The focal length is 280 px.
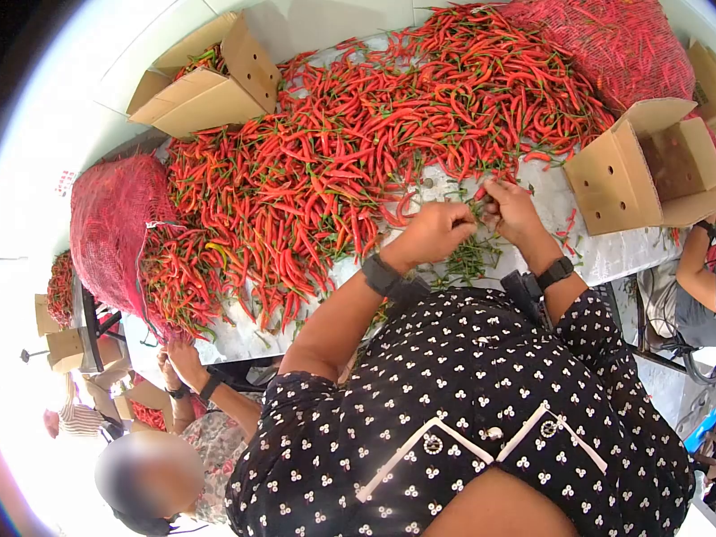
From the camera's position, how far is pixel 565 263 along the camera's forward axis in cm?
28.2

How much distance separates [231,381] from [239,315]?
0.174m

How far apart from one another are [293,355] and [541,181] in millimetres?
515

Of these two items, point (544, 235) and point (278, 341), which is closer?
point (544, 235)

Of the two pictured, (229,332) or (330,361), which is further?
(229,332)

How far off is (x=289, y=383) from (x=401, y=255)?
0.200 metres

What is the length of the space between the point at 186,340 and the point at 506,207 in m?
0.725

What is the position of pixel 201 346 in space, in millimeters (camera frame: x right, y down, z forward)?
(-387, 179, 573)

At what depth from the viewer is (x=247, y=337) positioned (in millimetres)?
541

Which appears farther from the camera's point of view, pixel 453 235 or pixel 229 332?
pixel 229 332

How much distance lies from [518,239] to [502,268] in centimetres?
10.7

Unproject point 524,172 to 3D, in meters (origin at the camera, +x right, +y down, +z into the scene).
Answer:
(0.306, -0.189, 0.427)

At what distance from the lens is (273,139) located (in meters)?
0.486

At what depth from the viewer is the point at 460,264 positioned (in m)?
0.442

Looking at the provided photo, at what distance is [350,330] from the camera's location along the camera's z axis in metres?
0.343

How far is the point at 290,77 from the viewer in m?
0.515

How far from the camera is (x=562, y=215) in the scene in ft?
1.335

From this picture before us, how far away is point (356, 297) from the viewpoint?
1.128 ft

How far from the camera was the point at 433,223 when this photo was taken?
1.085 feet

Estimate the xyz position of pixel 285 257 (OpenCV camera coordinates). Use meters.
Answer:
(-0.129, -0.020, 0.479)

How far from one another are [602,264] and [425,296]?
38.6 centimetres
